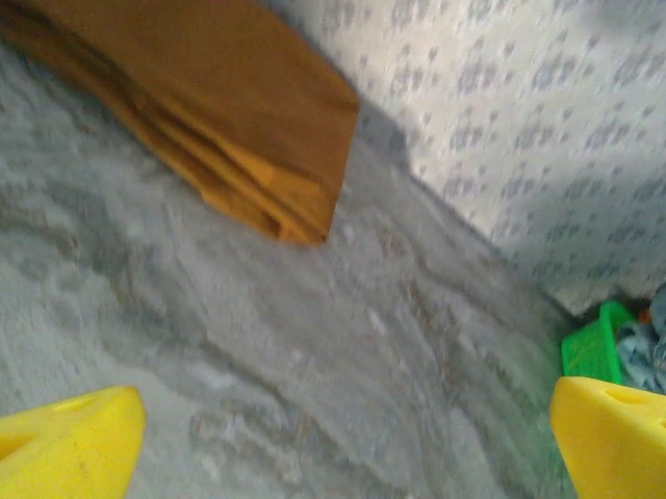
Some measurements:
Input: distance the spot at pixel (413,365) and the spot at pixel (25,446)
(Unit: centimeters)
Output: 42.9
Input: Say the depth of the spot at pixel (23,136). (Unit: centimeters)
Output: 31.2
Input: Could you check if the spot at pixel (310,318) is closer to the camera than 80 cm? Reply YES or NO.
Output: YES
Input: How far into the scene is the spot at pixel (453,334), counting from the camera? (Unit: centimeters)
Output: 52.6
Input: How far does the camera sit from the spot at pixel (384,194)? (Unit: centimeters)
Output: 56.3
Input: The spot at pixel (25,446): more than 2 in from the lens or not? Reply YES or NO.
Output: YES
